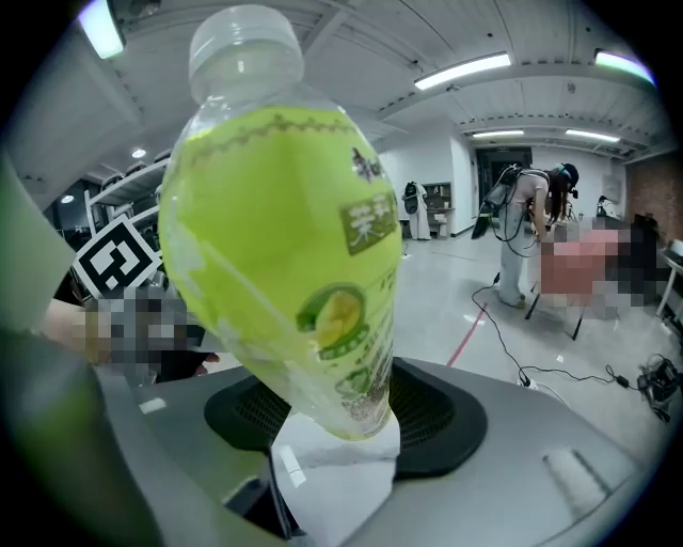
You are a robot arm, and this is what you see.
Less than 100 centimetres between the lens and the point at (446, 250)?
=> No
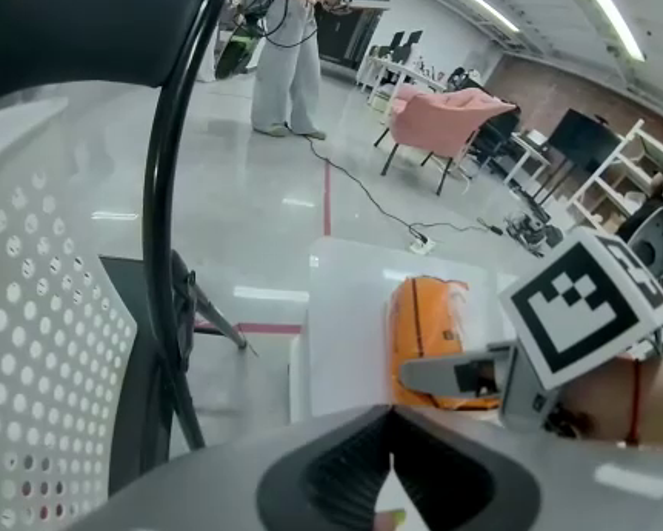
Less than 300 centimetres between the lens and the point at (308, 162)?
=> Yes
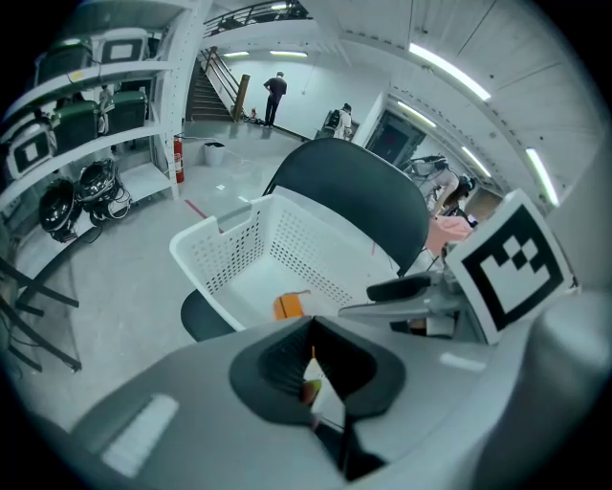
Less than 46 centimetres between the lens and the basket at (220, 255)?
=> Yes
